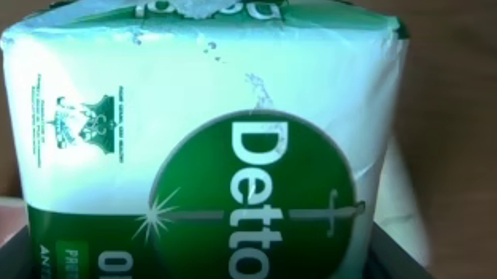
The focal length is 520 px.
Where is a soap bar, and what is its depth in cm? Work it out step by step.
Position in the image: (204, 97)
Endpoints: (19, 164), (380, 164)
Span in pixels = 380 - 19 = 361 px
Real span: about 4.9 cm
Distance = focal length * real span / span in pixels = 520 * 4.9 / 361 = 7.1 cm
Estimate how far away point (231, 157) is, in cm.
6.7
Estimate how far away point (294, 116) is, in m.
0.067
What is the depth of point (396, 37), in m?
0.069
